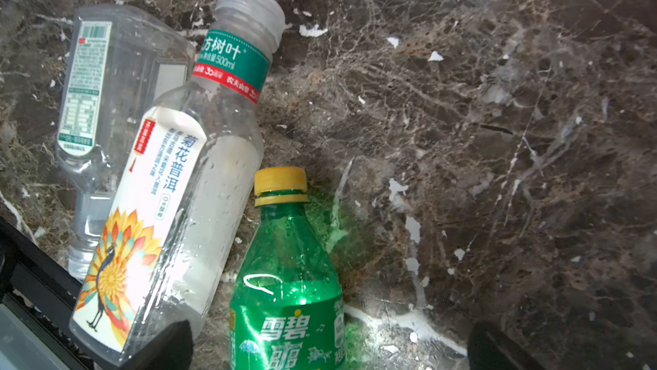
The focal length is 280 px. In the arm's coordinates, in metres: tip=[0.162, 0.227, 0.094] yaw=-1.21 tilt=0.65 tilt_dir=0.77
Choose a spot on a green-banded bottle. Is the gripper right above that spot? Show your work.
Green-banded bottle: pixel (285, 317)
Going straight down, the gripper lands at: (364, 281)
Offset right in the picture ~ -0.026 m
Offset up in the picture ~ -0.004 m
Picture right, in the arm's axes = (cos(yaw), sin(yaw)) = (cos(-1.21), sin(-1.21)) = (0.353, -0.936)
Picture up, in the arm's axes = (-sin(yaw), cos(yaw)) = (0.936, 0.353)
Move = offset right * picture right + offset up * picture up = -0.026 * (0.353, -0.936) + (-0.004) * (0.936, 0.353) = (-0.013, 0.023) m
New position = tip + move = (0.162, 0.227) + (-0.013, 0.023) = (0.149, 0.250) m
Distance to move = sqrt((-0.013)**2 + 0.023**2) = 0.026 m
Lined up (within 0.02 m)? 0.026 >= 0.02, so no
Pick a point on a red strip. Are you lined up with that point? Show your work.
Red strip: pixel (205, 70)
Going straight down, the gripper lands at: (364, 281)
Offset right in the picture ~ -0.080 m
Offset up in the picture ~ 0.115 m
Picture right, in the arm's axes = (cos(yaw), sin(yaw)) = (cos(-1.21), sin(-1.21)) = (0.353, -0.936)
Picture up, in the arm's axes = (-sin(yaw), cos(yaw)) = (0.936, 0.353)
Move = offset right * picture right + offset up * picture up = -0.080 * (0.353, -0.936) + 0.115 * (0.936, 0.353) = (0.079, 0.115) m
New position = tip + move = (0.162, 0.227) + (0.079, 0.115) = (0.241, 0.342) m
Distance to move = sqrt(0.079**2 + 0.115**2) = 0.140 m
Lined up (within 0.02 m)? 0.140 >= 0.02, so no
